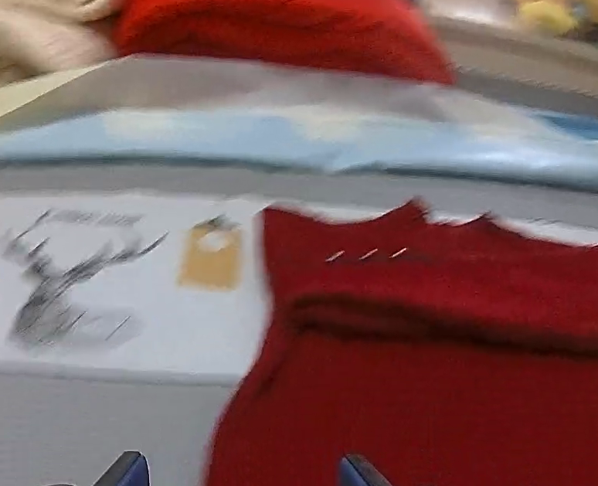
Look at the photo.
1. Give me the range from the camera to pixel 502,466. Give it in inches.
15.1 inches from the camera.
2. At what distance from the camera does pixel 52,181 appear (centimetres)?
73.3 centimetres or so.
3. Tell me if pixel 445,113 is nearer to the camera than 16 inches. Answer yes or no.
no
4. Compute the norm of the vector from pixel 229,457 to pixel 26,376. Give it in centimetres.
That's roughly 18.9 centimetres.
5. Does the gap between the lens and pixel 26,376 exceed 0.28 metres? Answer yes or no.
yes
